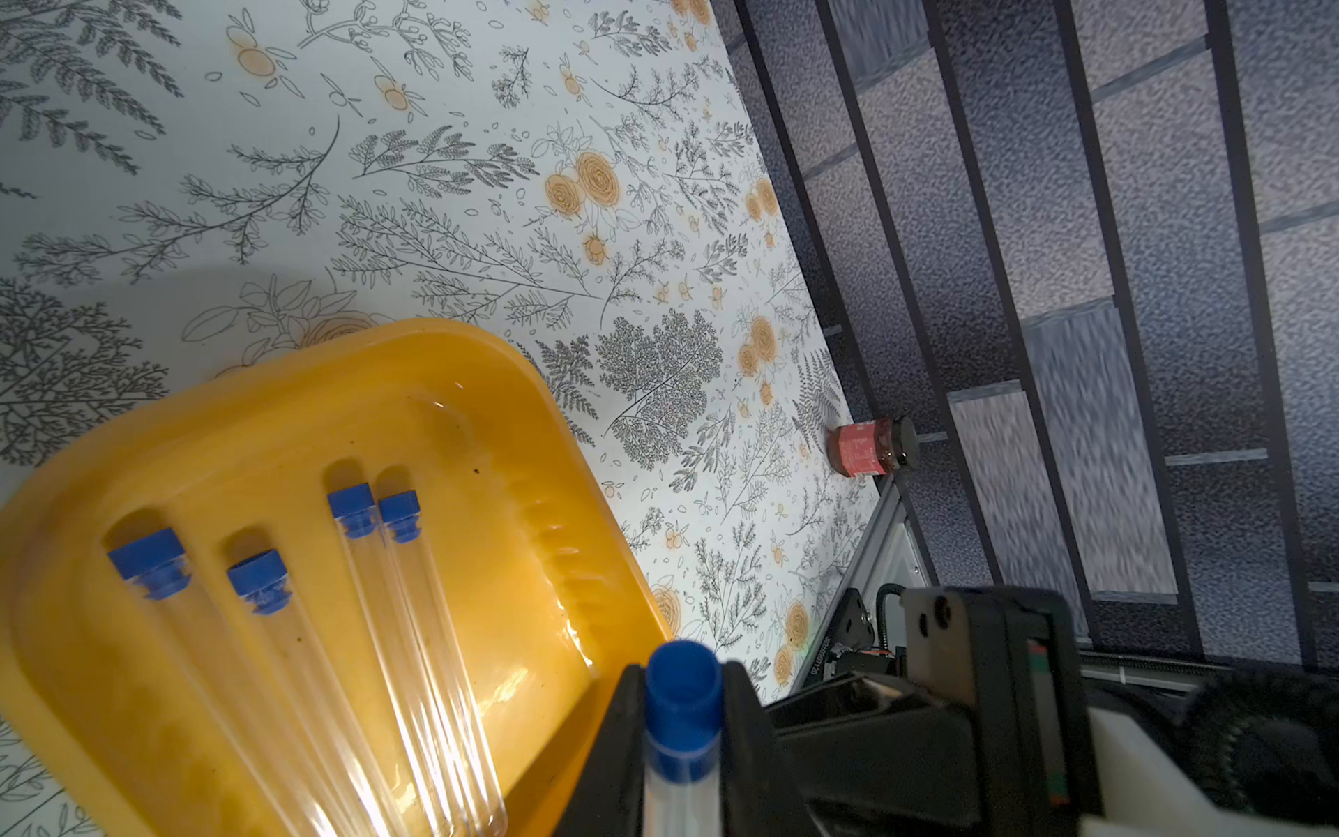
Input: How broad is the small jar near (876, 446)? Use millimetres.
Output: It's about 54 millimetres across.
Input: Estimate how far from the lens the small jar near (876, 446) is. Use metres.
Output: Maybe 0.500 metres.
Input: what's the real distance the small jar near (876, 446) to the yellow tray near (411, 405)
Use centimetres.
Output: roughly 43.7 centimetres
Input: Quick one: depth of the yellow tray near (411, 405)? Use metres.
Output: 0.232 metres, roughly.
